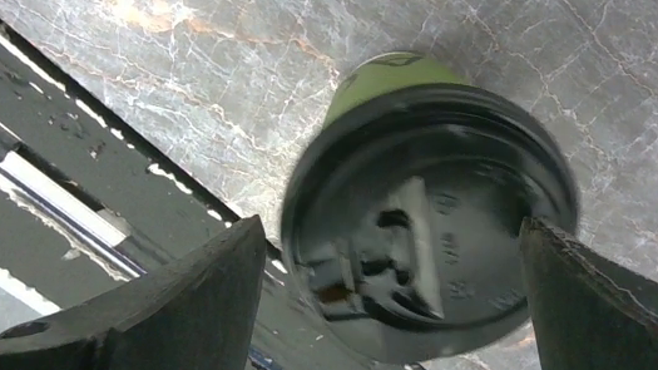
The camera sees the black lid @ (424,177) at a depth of 5.8 inches.
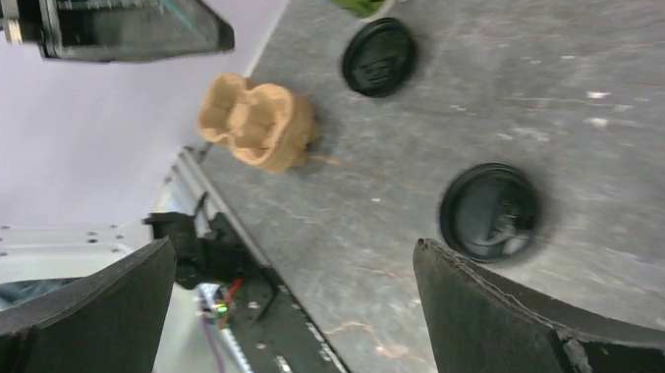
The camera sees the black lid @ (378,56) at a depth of 19.6 inches.
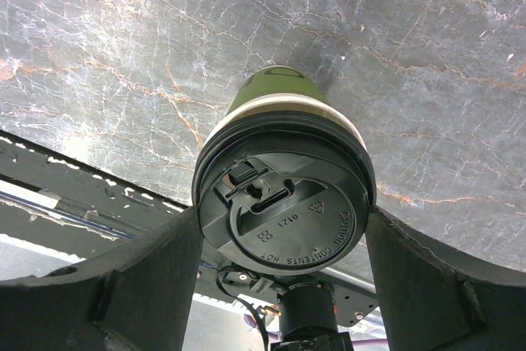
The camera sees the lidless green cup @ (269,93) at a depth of 6.2 inches.
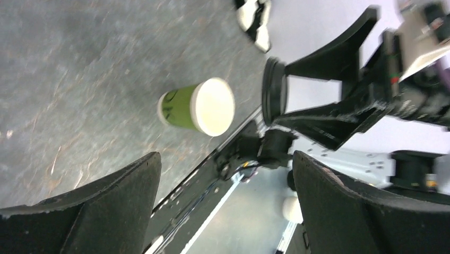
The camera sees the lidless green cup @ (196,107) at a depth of 12.7 inches.
